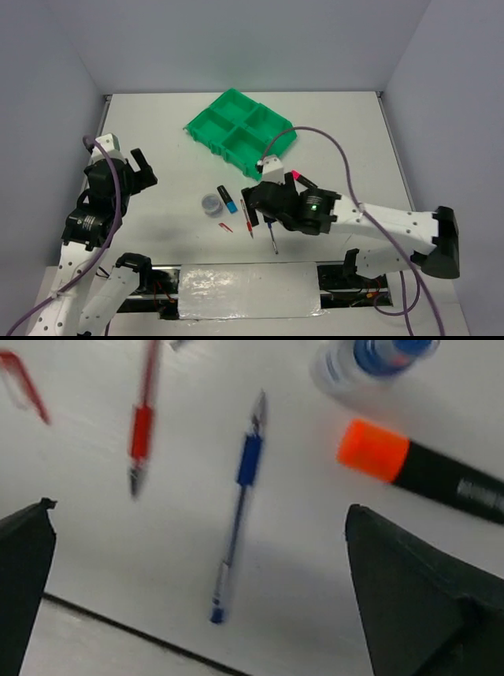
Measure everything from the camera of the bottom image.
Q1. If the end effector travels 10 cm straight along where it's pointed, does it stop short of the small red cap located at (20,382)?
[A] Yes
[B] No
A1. [A] Yes

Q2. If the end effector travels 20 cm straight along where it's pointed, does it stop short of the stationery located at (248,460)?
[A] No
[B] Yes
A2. [A] No

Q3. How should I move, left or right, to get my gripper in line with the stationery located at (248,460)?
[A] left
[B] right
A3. [B] right

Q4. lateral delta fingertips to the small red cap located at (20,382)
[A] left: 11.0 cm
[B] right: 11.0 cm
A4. [A] left: 11.0 cm

